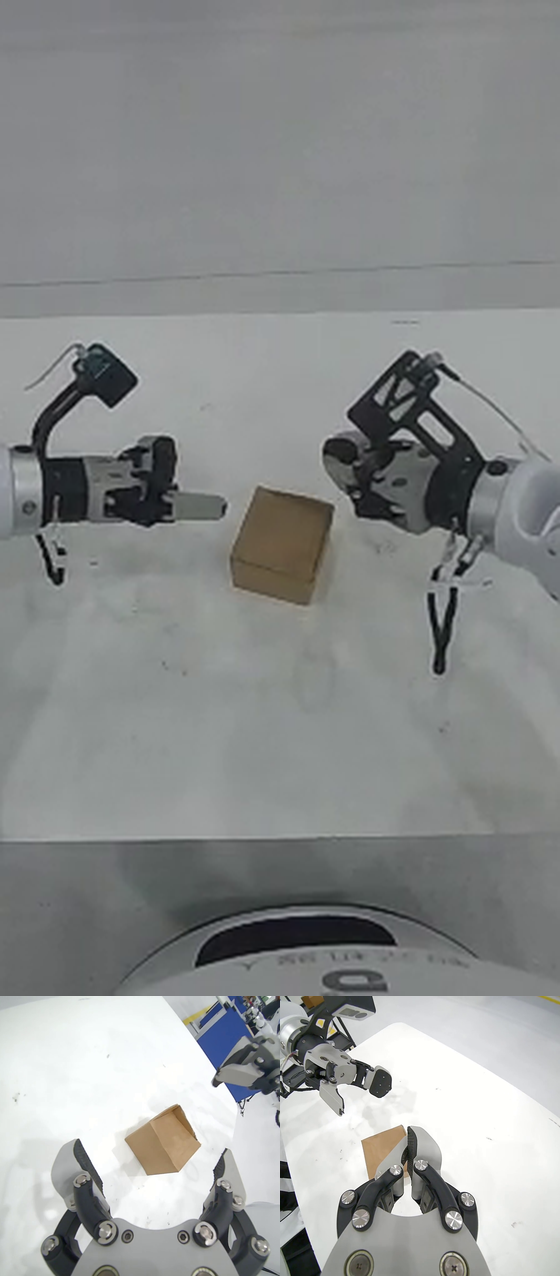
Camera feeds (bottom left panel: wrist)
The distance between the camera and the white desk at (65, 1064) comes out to 20.4 cm.
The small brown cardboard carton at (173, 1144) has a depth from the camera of 19.6 cm.
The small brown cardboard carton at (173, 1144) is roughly 10.8 cm across.
